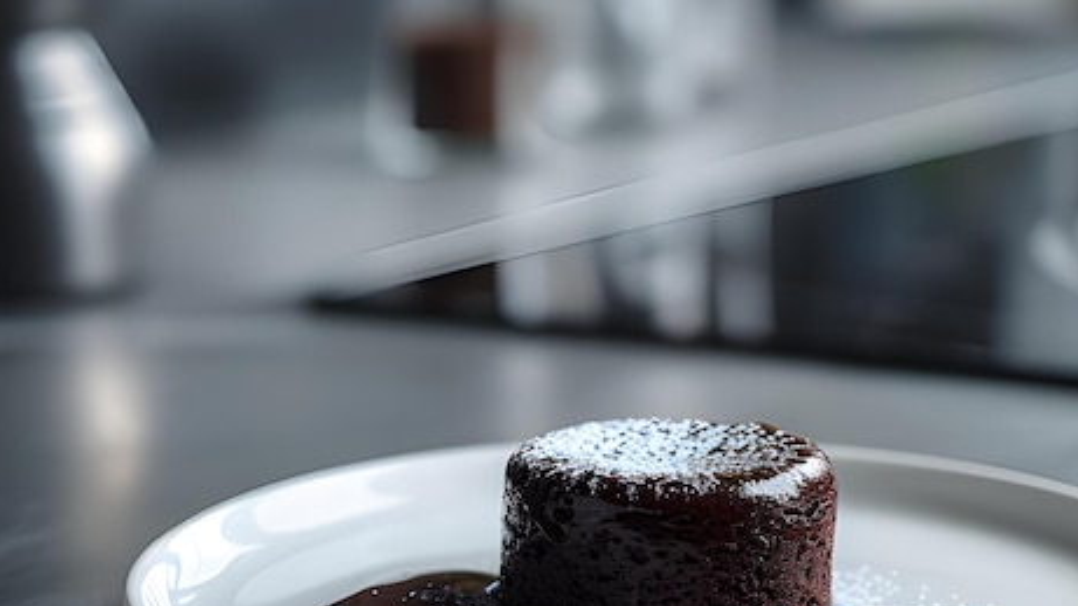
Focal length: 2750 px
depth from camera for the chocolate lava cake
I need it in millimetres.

580 millimetres or so.

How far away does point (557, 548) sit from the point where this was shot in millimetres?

That's 587 millimetres.

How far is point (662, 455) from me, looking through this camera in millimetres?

It's roughly 599 millimetres from the lens.

